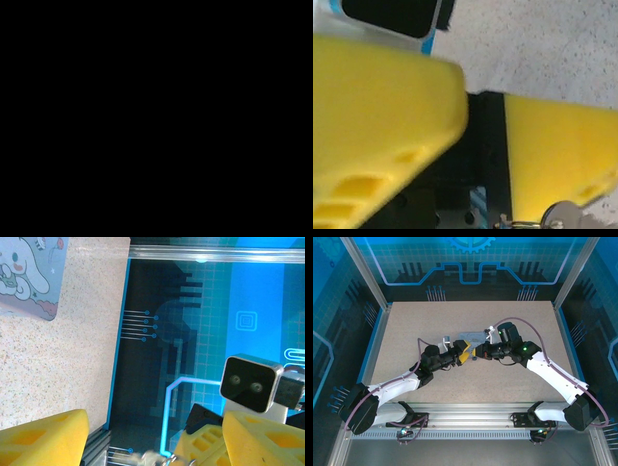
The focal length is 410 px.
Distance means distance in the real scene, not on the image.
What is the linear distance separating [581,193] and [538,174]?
0.058ft

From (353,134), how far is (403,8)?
0.303ft

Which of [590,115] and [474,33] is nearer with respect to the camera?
[590,115]

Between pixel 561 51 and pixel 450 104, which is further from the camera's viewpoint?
pixel 561 51

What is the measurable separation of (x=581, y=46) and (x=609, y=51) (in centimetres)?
3.6

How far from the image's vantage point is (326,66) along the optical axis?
8.2 cm

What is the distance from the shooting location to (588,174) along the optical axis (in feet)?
0.450

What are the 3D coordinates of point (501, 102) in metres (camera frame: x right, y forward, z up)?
(0.015, 0.168, 0.005)

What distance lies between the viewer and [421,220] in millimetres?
155

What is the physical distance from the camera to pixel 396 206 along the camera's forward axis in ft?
0.492

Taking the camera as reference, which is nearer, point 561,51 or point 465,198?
point 465,198

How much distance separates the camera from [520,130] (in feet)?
0.524

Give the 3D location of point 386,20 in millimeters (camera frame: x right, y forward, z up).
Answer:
(-29, 157, 35)

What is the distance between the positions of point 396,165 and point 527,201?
0.081 m

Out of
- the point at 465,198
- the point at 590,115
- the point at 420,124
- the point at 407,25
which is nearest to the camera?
the point at 420,124

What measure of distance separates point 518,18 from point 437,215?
1.158 feet

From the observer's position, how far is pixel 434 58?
0.274 ft

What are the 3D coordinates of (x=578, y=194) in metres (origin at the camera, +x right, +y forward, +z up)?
(0.041, 0.142, -0.028)

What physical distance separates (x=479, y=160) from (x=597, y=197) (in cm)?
5.3

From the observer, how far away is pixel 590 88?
37.8cm

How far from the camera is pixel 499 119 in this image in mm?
168

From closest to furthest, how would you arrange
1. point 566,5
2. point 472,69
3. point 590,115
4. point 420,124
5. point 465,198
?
point 420,124
point 590,115
point 465,198
point 566,5
point 472,69

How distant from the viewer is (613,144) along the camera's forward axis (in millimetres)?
133
